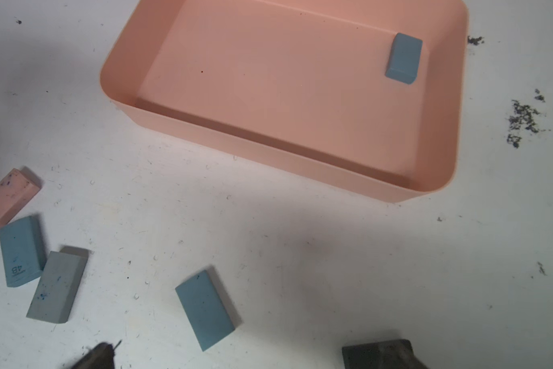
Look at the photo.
**Question:** Suppose the blue eraser seen at (407,45) and the blue-grey eraser seen at (22,246) trade spots. Would the blue eraser seen at (407,45) then be the one farther left in the image?
A: no
B: yes
**Answer:** B: yes

**Question:** If I tell someone standing where the camera is to look left of the blue-grey eraser seen at (22,246) to find the blue eraser seen at (407,45), is that correct advice?
A: yes
B: no
**Answer:** B: no

